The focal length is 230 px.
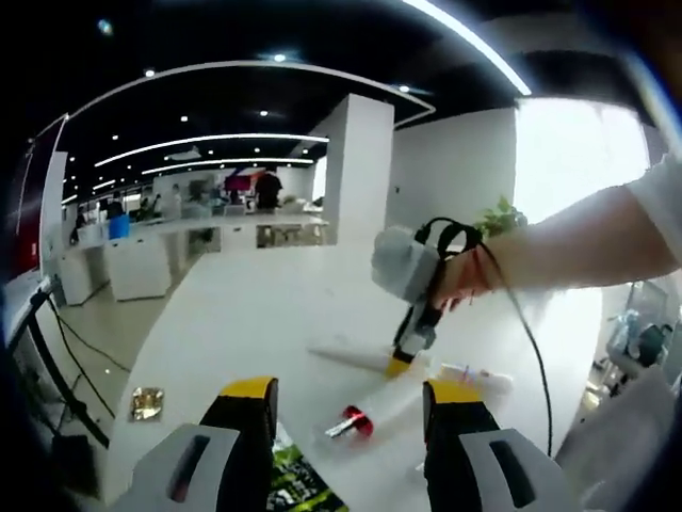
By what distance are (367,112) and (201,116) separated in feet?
9.792

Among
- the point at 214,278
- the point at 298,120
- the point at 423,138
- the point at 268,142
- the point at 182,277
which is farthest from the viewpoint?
the point at 268,142

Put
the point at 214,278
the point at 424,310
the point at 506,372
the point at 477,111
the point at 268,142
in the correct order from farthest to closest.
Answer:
the point at 268,142, the point at 477,111, the point at 214,278, the point at 506,372, the point at 424,310

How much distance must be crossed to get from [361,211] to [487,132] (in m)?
1.887

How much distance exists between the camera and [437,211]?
273.8 centimetres

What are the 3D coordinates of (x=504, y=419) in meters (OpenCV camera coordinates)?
(0.206, 0.190, 0.207)

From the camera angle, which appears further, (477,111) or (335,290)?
(477,111)

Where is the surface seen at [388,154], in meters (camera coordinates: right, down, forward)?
(0.483, -1.640, 2.630)

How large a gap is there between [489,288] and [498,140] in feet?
8.402

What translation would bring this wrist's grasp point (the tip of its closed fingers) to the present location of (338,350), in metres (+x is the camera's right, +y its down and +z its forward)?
(-0.020, 0.069, 0.240)

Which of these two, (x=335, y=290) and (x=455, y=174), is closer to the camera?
(x=335, y=290)

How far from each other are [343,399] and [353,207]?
2.680 metres

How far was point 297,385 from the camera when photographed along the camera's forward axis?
280 mm

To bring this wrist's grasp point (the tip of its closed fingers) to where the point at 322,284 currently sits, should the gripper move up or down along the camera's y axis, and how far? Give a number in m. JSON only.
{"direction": "up", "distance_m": 0.034}

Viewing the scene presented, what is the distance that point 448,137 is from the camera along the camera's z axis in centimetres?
232.3

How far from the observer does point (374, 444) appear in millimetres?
199

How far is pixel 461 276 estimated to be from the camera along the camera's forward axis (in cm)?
22.1

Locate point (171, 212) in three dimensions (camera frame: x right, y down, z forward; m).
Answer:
(-3.556, -1.294, 3.241)

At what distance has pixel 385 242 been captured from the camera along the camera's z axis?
0.239 metres

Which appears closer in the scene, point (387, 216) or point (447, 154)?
point (447, 154)

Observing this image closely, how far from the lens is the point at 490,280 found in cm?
20.5

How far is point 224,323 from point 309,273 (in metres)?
0.368

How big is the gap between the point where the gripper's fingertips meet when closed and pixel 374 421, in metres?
0.163

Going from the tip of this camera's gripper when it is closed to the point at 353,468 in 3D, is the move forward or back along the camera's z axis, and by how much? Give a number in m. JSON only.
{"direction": "forward", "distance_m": 0.043}

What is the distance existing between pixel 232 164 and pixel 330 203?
3.675m

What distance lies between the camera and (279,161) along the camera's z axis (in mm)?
4854

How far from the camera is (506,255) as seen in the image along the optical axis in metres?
0.188
